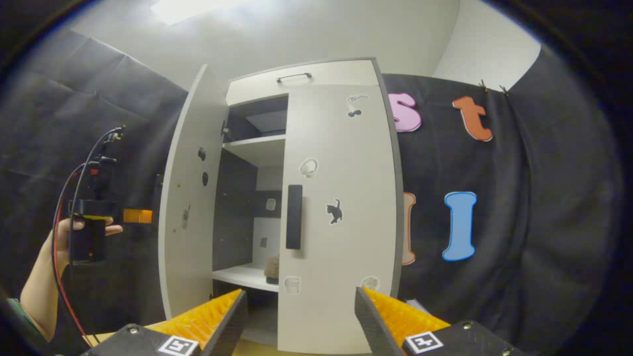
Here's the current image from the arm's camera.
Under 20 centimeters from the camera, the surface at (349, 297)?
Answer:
no
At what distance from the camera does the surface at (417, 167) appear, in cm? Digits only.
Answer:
81.7
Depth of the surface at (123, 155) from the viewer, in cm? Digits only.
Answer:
59.5
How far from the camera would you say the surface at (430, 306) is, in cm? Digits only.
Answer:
65.1
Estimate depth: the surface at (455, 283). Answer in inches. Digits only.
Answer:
25.8
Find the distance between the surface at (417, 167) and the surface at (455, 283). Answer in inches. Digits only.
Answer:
23.4
